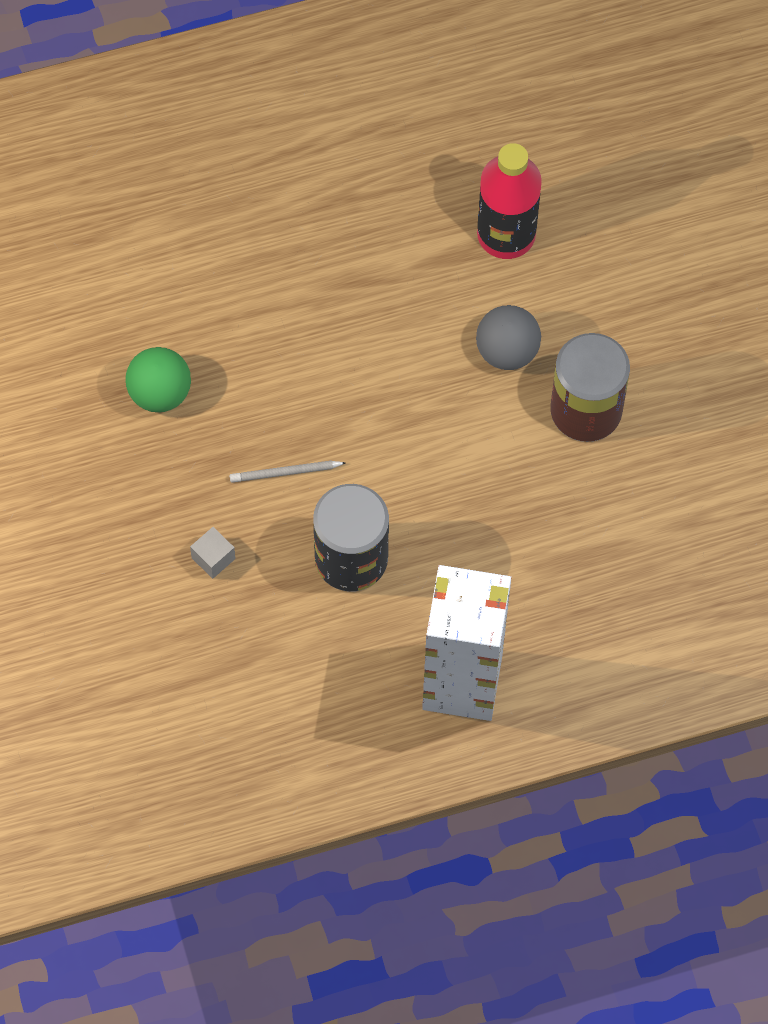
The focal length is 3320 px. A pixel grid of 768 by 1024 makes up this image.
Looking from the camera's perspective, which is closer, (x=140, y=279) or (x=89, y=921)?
(x=140, y=279)

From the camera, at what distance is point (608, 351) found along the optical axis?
3.31m

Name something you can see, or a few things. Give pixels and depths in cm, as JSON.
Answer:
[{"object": "ball", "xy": [158, 379], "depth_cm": 334.3}, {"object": "pen", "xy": [284, 471], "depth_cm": 336.6}]

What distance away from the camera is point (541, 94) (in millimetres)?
3546

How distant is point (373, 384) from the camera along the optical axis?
341.3 centimetres

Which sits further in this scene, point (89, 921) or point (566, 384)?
point (89, 921)

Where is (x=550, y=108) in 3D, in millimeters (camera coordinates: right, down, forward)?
(178, -431, 3539)

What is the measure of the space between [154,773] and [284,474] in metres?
0.34

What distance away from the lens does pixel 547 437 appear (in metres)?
3.39

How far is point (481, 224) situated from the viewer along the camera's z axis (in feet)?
11.27

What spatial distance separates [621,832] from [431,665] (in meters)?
0.89

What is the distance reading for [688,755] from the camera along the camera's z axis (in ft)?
13.17

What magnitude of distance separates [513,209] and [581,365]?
186mm

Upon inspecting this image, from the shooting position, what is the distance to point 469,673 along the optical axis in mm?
3157

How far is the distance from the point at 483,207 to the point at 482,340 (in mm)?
139

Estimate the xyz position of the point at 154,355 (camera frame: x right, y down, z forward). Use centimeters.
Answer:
(-23.2, -15.8, 335.3)

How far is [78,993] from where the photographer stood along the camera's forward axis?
3.90 metres

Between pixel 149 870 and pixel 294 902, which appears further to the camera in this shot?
pixel 294 902
